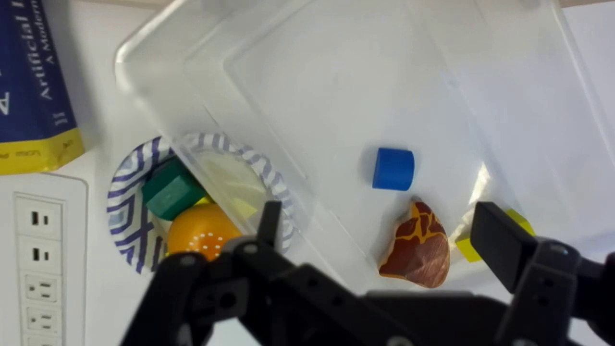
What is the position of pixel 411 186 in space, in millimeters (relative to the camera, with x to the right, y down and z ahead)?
(92, 11, 320)

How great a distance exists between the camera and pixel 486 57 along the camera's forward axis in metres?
0.282

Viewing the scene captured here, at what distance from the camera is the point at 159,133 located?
11.66 inches

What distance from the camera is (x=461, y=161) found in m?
0.314

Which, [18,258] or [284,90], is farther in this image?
[18,258]

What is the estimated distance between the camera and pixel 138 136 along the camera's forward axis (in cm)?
29.6

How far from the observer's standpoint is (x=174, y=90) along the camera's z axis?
284 millimetres

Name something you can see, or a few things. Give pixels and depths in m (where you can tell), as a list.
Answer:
- clear container [332, 92]
- green block [175, 190]: 0.275 m

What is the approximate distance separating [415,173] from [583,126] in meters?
0.148

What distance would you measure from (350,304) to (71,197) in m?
0.317

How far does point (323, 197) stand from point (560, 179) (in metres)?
0.218

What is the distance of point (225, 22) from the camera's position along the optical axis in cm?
26.7

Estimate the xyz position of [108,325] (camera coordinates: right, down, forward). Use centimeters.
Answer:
(-20.5, 15.4, 35.8)

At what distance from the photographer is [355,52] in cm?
27.8

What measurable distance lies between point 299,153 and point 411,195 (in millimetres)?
110

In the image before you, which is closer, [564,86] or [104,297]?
[564,86]

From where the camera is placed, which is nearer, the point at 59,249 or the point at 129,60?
the point at 129,60

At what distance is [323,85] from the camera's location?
0.286m
